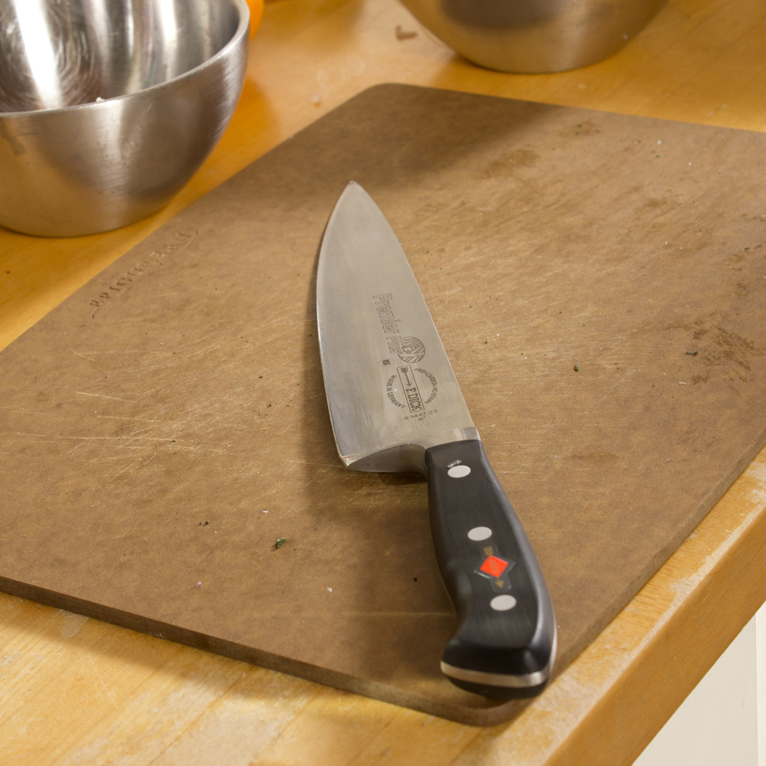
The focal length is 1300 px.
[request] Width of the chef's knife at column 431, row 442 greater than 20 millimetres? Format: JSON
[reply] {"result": true}
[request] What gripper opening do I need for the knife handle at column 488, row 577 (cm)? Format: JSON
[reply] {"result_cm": 3.1}
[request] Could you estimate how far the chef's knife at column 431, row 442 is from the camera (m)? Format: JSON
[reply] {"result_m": 0.489}
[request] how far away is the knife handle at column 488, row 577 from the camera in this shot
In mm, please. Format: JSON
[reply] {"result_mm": 423}
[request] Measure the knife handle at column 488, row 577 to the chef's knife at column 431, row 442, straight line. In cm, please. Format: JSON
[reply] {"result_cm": 7.9}
